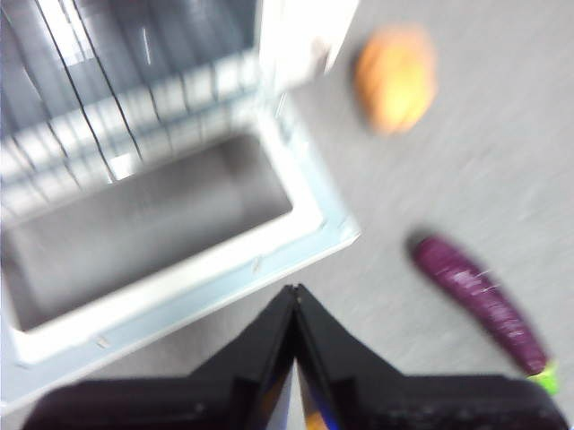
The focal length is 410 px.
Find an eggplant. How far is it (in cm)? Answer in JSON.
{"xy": [437, 257], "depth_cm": 37.1}
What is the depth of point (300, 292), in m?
0.122
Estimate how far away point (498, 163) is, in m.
0.438
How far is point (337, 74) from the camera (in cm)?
45.1
